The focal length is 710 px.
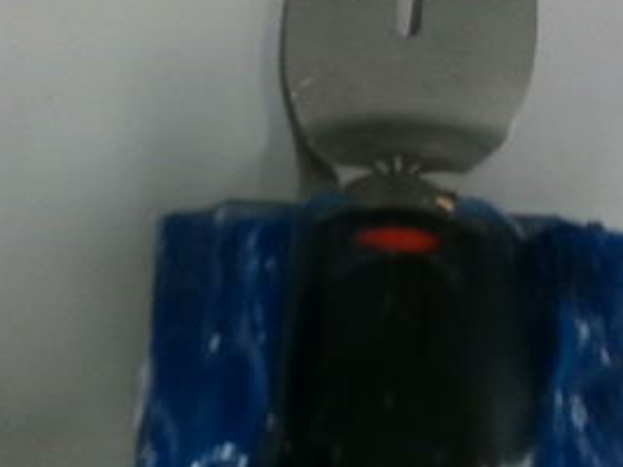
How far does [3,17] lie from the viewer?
0.133 metres

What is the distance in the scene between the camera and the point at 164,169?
0.123 meters

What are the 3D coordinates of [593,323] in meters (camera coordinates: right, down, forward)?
(0.026, 0.008, 0.066)

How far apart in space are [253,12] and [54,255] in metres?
0.056

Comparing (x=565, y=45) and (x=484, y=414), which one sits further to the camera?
(x=565, y=45)

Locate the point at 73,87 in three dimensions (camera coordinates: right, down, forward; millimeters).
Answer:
(-43, -26, 128)

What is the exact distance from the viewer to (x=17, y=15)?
0.133 meters

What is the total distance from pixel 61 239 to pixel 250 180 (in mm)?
34

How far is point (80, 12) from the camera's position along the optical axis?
0.132m

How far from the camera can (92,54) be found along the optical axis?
0.130 meters

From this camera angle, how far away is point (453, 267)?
0.077 metres

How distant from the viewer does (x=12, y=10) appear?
133 millimetres

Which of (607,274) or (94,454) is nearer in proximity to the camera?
(607,274)

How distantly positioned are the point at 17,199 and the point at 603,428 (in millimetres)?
99

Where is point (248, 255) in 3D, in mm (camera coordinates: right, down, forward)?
(-6, 2, 71)

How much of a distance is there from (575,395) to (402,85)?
0.067m

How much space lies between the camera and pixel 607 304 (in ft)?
0.218

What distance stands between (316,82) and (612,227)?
54 millimetres

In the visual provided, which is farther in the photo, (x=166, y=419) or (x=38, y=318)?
(x=38, y=318)

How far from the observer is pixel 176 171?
0.123 meters
